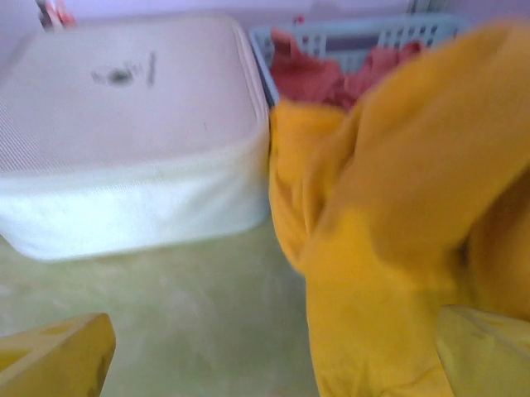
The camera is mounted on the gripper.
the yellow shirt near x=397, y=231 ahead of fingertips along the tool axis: 2.8 cm
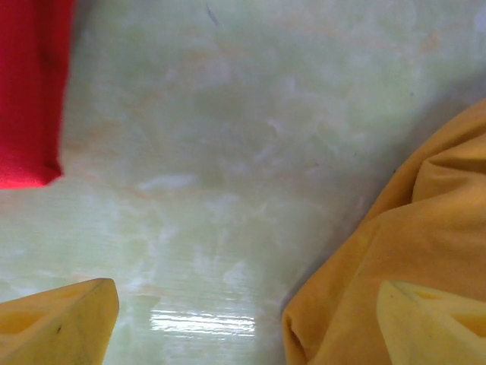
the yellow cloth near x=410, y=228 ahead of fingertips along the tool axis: 4.5 cm
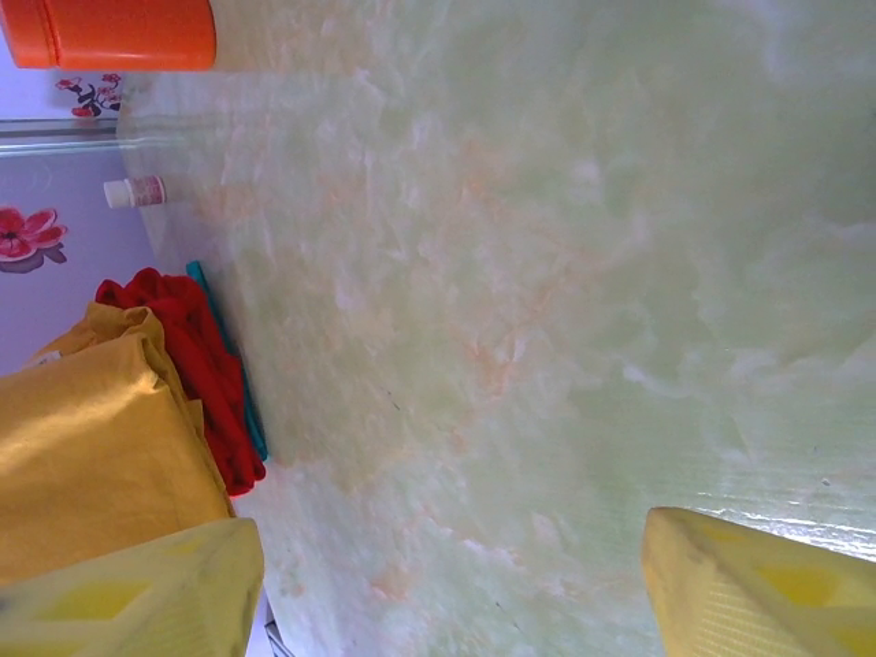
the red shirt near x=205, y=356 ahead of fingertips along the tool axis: 34.8 cm
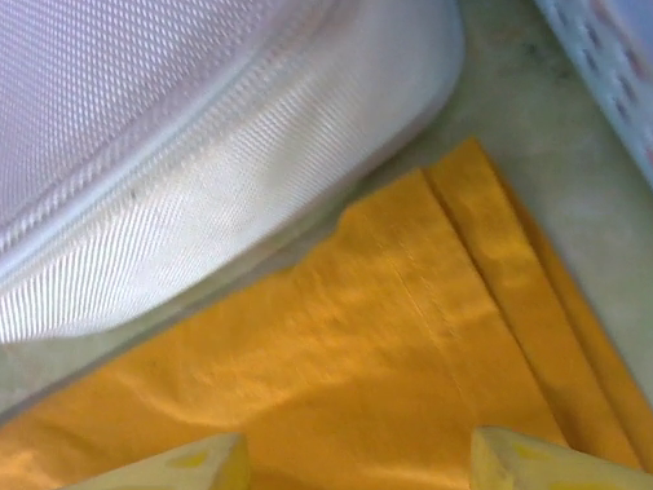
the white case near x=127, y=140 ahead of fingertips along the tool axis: 2.9 cm
